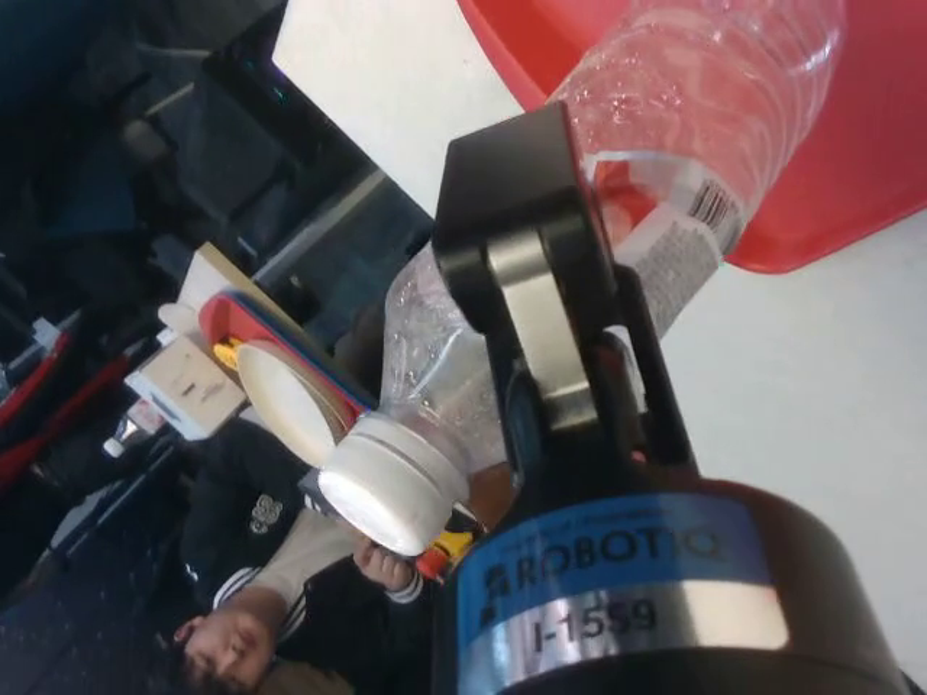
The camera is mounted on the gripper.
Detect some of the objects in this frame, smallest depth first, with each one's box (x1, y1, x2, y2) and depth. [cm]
- red plastic tray: [459, 0, 927, 274]; 40.9 cm
- red plastic tray: [198, 292, 371, 424]; 128.5 cm
- white bowl: [236, 340, 353, 468]; 129.9 cm
- white box: [125, 336, 246, 442]; 137.7 cm
- small bottle: [103, 400, 165, 459]; 155.4 cm

